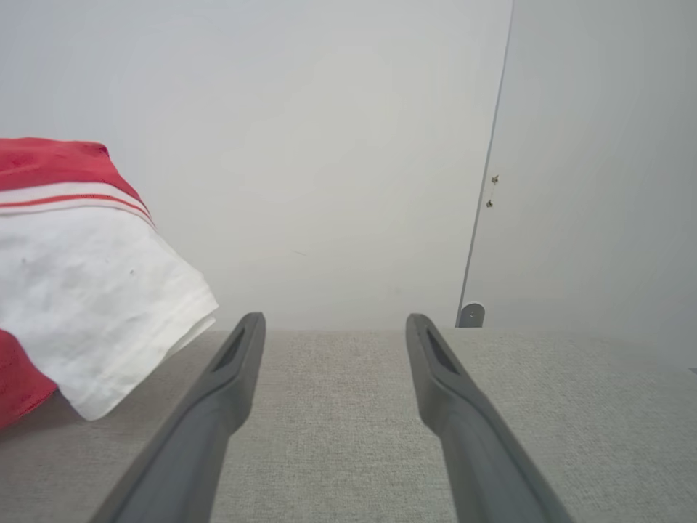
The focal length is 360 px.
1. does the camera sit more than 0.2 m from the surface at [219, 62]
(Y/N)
Y
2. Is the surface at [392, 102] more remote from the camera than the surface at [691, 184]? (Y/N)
N
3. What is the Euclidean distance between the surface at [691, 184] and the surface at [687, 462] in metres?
approx. 0.553 m
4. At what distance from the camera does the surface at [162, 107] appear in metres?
approx. 0.446 m
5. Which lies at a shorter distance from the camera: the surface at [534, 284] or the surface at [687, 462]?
the surface at [687, 462]
